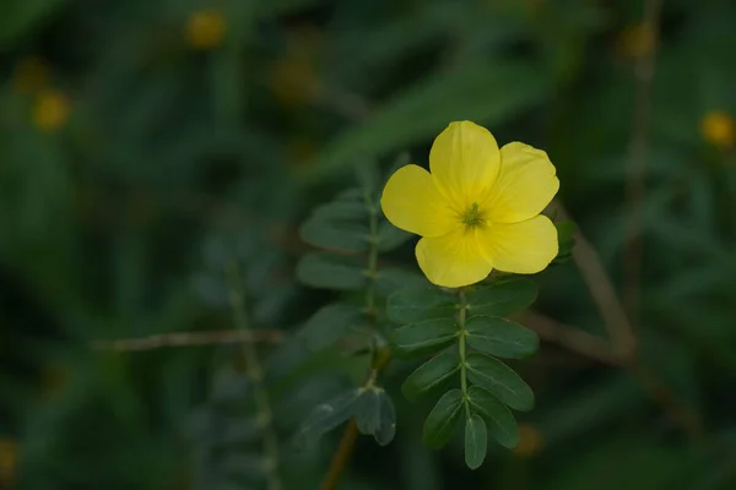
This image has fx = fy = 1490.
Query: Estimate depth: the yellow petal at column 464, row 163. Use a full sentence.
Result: The distance from the camera to the yellow petal at column 464, row 163 comes out to 210 mm.
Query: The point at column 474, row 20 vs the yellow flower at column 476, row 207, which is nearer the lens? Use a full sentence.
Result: Comparing the point at column 474, row 20 and the yellow flower at column 476, row 207, the smaller distance from the camera belongs to the yellow flower at column 476, row 207.
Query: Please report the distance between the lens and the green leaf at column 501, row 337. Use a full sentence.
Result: The green leaf at column 501, row 337 sits 203 mm from the camera.
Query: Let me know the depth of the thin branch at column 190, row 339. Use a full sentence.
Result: The distance from the camera to the thin branch at column 190, row 339 comes out to 268 mm.
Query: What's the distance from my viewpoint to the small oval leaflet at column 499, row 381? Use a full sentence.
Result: The camera depth at the small oval leaflet at column 499, row 381 is 202 mm.
